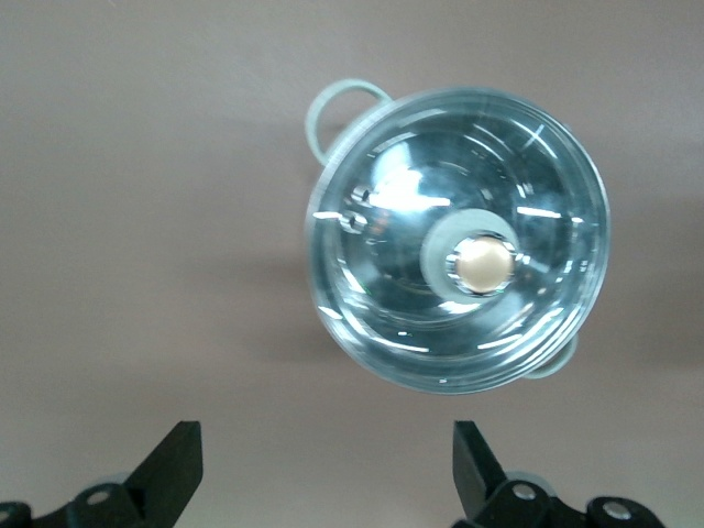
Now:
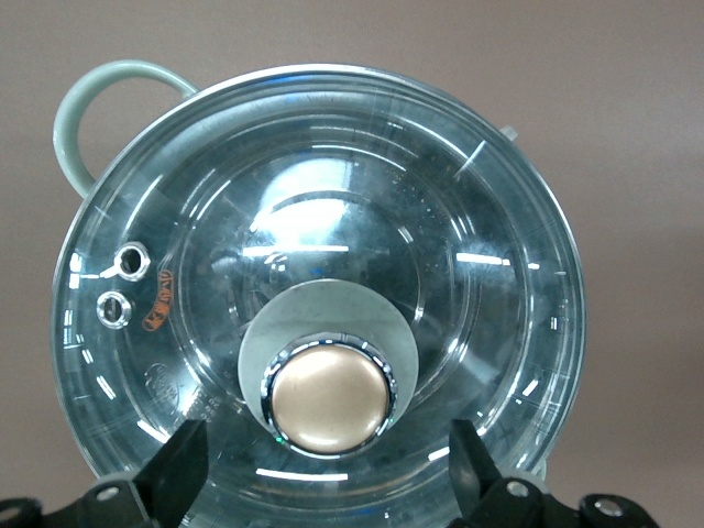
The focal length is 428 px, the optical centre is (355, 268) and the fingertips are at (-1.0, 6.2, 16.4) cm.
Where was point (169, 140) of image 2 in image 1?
[378, 128]
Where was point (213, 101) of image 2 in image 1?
[404, 108]
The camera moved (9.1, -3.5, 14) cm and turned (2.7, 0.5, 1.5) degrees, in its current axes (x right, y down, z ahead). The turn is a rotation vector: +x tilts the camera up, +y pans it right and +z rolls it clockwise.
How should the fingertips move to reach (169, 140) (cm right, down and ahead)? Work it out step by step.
Match in image 1: (378, 128)
Lens distortion: small
Corrected for the turn = (378, 128) rotated by (-2.7, -0.5, -1.5) degrees = (371, 150)
Parallax in x = 371 - 169 = 202 px
Pixels from centre = 371 - 355 = 16 px
Depth = (focal length * move right - pixels from centre * move ahead) / parallax = (428 * 9.1 - 16 * 14) / 202 = (3894.8 - 224) / 202 = 3670.8 / 202 = 18.2 cm
Right of the camera = (x - centre x) * depth / focal length = (169 - 355) * 18.2 / 428 = -7.9 cm
Down from the camera = (y - centre y) * depth / focal length = (140 - 268) * 18.2 / 428 = -5.4 cm
Offset = (right, down, depth) - fingertips = (-7.9, -5.4, 18.2) - (-1.0, 6.2, 16.4) = (-6.9, -11.6, 1.8) cm
If I closed now, would that point be between the fingertips? no
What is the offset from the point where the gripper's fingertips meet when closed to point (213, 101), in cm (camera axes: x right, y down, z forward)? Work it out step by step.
Match in image 1: (404, 108)
Lens distortion: small
Corrected for the turn = (404, 108) rotated by (-2.7, -0.5, -1.5) degrees = (396, 130)
Parallax in x = 396 - 213 = 183 px
Pixels from centre = 396 - 355 = 41 px
Depth = (focal length * move right - pixels from centre * move ahead) / parallax = (428 * 9.1 - 41 * 14) / 183 = (3894.8 - 574) / 183 = 3320.8 / 183 = 18.1 cm
Right of the camera = (x - centre x) * depth / focal length = (213 - 355) * 18.1 / 428 = -6.0 cm
Down from the camera = (y - centre y) * depth / focal length = (101 - 268) * 18.1 / 428 = -7.1 cm
Offset = (right, down, depth) - fingertips = (-6.0, -7.1, 18.1) - (-1.0, 6.2, 16.4) = (-5.0, -13.3, 1.7) cm
If I closed now, would that point be between the fingertips? no
